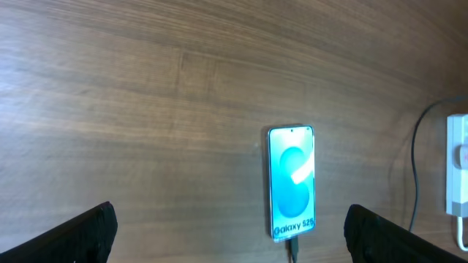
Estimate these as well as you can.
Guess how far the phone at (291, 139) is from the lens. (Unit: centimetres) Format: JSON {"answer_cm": 30.6}
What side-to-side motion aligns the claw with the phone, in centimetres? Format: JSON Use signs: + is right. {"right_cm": 7.4}
